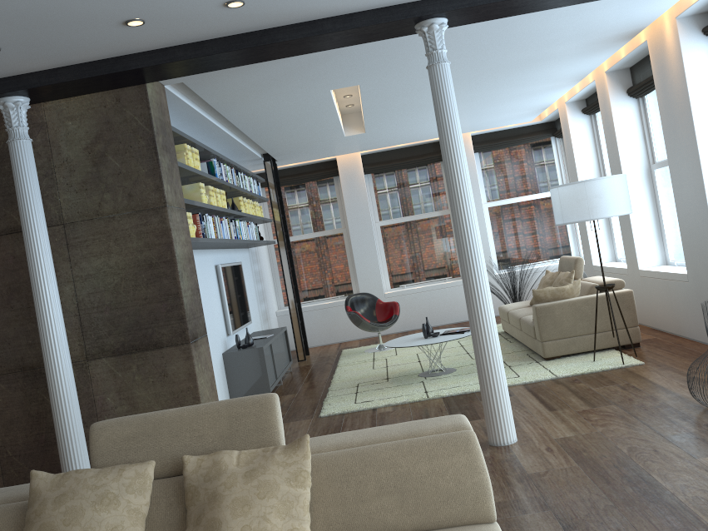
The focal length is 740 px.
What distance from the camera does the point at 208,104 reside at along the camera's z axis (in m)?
6.96

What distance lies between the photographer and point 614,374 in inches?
255

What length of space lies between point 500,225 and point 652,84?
4711mm

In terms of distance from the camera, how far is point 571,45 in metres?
6.84

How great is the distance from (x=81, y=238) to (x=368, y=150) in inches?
276

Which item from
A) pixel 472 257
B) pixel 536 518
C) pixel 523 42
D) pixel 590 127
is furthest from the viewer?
pixel 590 127

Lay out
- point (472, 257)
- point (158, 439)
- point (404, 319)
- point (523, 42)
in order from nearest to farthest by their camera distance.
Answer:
point (158, 439), point (472, 257), point (523, 42), point (404, 319)

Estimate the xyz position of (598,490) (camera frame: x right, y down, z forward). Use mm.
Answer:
(1284, 1180, 3901)

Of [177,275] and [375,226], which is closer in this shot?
[177,275]

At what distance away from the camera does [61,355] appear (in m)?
5.09

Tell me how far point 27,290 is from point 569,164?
7.84 meters

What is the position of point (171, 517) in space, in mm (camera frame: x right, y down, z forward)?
(-699, 966, 2849)

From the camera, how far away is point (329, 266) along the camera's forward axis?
1242cm

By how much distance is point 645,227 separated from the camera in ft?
28.1

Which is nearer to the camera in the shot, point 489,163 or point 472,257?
point 472,257

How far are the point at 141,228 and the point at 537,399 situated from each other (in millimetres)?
3404

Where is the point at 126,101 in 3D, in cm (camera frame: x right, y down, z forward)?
(-165, -119, 531)

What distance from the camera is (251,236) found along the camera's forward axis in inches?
348

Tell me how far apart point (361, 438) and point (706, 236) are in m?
4.89

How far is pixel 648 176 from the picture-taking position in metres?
8.55

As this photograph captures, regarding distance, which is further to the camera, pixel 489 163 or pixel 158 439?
pixel 489 163

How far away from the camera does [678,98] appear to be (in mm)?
6723

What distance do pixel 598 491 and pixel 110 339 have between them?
345cm
